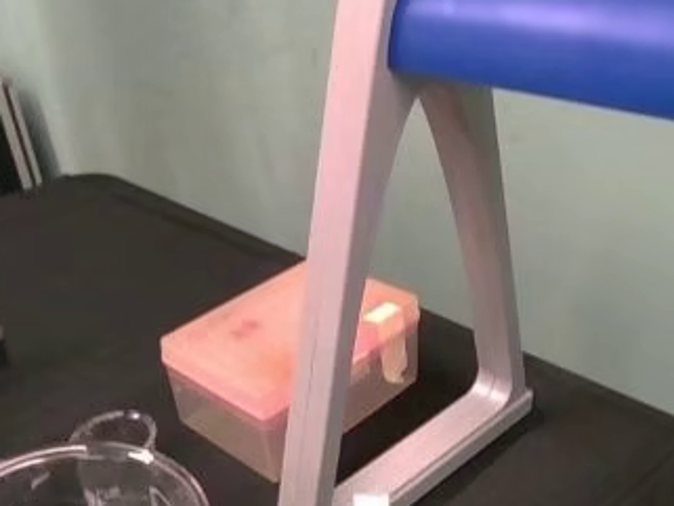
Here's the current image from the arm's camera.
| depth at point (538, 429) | 42.5 cm |
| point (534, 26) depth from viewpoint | 24.6 cm |
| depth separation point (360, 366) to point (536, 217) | 38.5 cm |
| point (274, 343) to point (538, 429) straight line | 14.4 cm |
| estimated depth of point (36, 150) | 172.4 cm |
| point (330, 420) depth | 31.7 cm |
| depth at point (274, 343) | 41.9 cm |
